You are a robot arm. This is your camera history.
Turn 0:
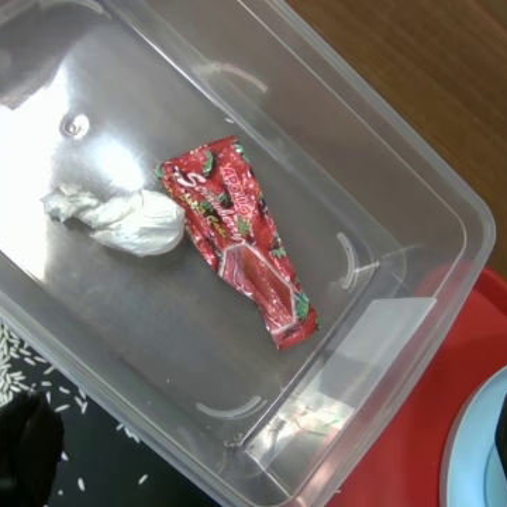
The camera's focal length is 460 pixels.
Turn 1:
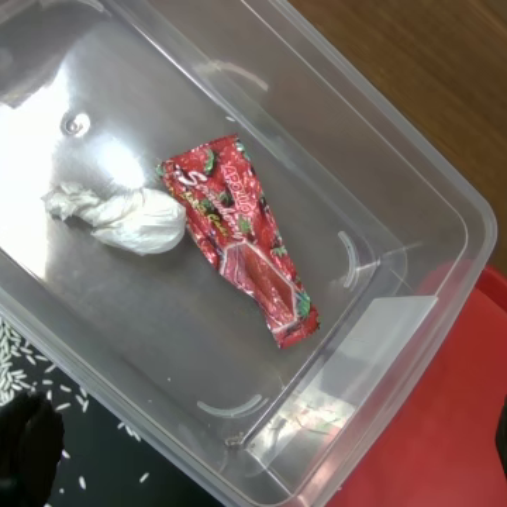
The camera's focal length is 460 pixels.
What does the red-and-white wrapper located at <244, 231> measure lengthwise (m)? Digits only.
0.136
